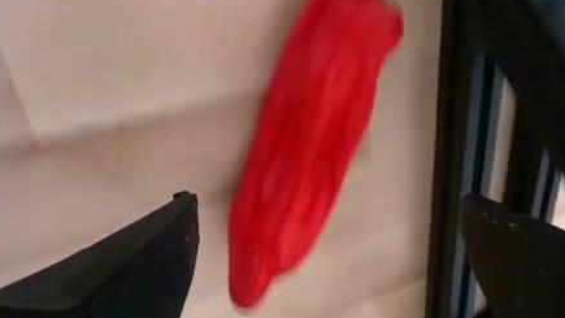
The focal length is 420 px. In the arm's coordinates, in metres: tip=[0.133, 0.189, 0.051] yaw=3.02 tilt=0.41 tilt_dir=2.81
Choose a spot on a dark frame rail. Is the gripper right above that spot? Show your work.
Dark frame rail: pixel (481, 116)
Spot straight below the gripper: (274, 139)
Error right in the picture ≈ 0.102 m
Error up in the picture ≈ -0.011 m (measured in the arm's xy plane; from this camera angle, the point appears above the landing spot)
Picture right, in the arm's axes = (cos(yaw), sin(yaw)) = (cos(3.02), sin(3.02)) = (-0.993, 0.121)
Picture up, in the arm's axes = (-sin(yaw), cos(yaw)) = (-0.121, -0.993)
Move = error right · picture right + error up · picture up = 0.102 · (-0.993, 0.121) + (-0.011) · (-0.121, -0.993) = (-0.100, 0.023) m
Target = tip + move = (0.133, 0.189) + (-0.100, 0.023) = (0.033, 0.212) m
Distance to move = √((-0.100)² + 0.023²) = 0.103 m
Lined up (within 0.02 m)? 0.103 ≥ 0.02, so no
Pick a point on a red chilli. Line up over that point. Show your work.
Red chilli: pixel (313, 135)
Spot straight below the gripper: (274, 139)
Error right in the picture ≈ 0.012 m
Error up in the picture ≈ 0.002 m
Picture right, in the arm's axes = (cos(yaw), sin(yaw)) = (cos(3.02), sin(3.02)) = (-0.993, 0.121)
Picture up, in the arm's axes = (-sin(yaw), cos(yaw)) = (-0.121, -0.993)
Move = error right · picture right + error up · picture up = 0.012 · (-0.993, 0.121) + 0.002 · (-0.121, -0.993) = (-0.012, -0.001) m
Target = tip + move = (0.133, 0.189) + (-0.012, -0.001) = (0.121, 0.188) m
Distance to move = √((-0.012)² + (-0.001)²) = 0.012 m
Lined up to begin with (within 0.02 m)? 0.012 < 0.02, so yes
